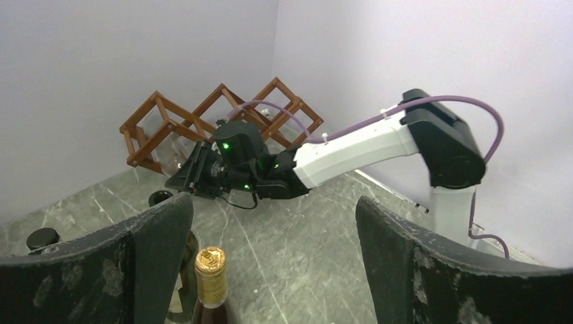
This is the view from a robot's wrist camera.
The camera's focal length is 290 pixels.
Camera distance of the spot at pixel x=544, y=216 in millimetres? A rough figure will do.
Answer: roughly 670 mm
Determine whether the spot at pixel x=445, y=63 is positioned at a distance of less than 500 mm from the camera. True or false?
Answer: false
Tell me the distance from the camera to the spot at pixel x=503, y=70. Use millimetres. A rough figure will do.
Answer: roughly 602 mm
